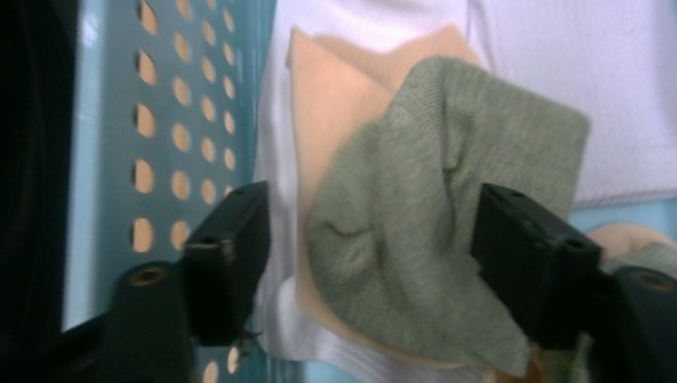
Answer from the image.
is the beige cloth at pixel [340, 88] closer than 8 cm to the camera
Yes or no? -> No.
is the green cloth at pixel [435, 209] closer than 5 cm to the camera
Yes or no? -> No.
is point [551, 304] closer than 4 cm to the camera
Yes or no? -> No.
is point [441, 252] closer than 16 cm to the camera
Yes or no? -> Yes.
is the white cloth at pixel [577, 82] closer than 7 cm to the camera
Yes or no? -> No.
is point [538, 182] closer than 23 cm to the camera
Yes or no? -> Yes.
